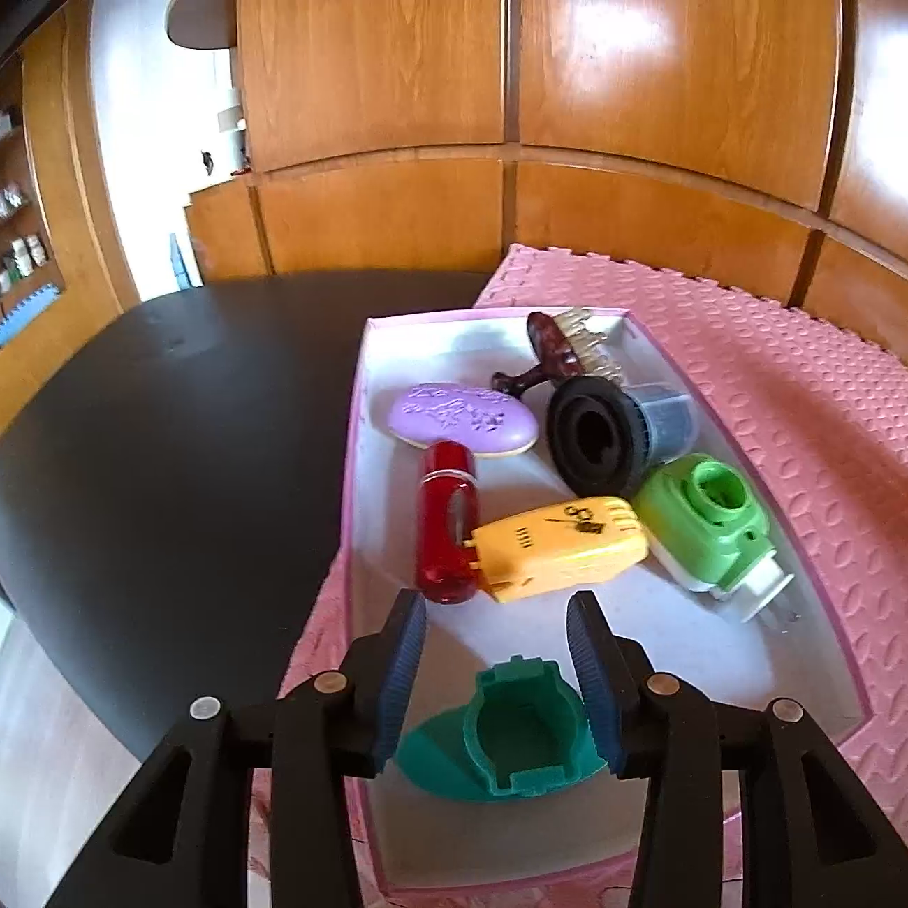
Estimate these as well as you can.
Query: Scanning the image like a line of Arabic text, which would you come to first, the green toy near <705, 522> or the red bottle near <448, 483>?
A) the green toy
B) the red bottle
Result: A) the green toy
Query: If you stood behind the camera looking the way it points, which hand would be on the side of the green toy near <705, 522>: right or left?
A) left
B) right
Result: B) right
